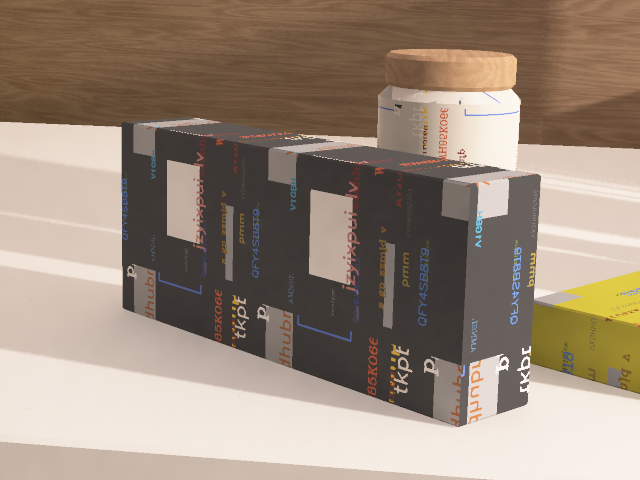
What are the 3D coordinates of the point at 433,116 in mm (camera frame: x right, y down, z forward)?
(50, -54, 578)

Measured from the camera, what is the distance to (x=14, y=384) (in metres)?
0.493

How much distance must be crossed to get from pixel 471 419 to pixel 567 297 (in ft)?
0.315

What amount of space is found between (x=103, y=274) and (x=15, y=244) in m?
0.089

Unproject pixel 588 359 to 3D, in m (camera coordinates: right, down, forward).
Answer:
(0.104, 0.046, 0.513)

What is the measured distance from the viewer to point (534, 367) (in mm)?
530

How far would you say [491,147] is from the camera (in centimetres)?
58.4

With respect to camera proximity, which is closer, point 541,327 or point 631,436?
point 631,436

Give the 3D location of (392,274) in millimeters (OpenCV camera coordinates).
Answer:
(26, 12, 472)

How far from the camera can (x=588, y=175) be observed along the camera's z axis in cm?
102.9

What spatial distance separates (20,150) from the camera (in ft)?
3.569

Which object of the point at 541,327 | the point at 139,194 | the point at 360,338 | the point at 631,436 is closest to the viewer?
the point at 631,436

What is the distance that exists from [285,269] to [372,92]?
117.31 inches

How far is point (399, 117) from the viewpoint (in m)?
0.587

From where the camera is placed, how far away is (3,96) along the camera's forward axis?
3986mm

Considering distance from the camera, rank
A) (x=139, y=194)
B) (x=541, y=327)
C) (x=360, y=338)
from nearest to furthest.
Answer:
(x=360, y=338)
(x=541, y=327)
(x=139, y=194)

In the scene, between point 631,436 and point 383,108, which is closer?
point 631,436

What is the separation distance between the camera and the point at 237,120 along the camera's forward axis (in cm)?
365.3

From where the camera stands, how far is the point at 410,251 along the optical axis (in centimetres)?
46.4

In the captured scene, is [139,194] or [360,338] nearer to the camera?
[360,338]

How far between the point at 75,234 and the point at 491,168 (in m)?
0.353

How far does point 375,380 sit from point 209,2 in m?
3.235

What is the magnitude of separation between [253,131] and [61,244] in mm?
213
